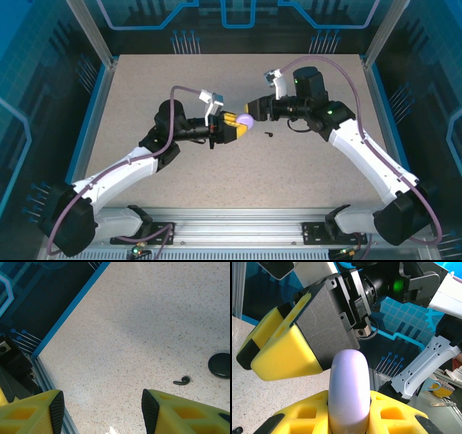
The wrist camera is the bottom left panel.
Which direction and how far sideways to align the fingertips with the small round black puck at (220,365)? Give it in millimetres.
217 millimetres right
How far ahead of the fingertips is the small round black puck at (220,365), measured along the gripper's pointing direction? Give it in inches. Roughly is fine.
7 inches
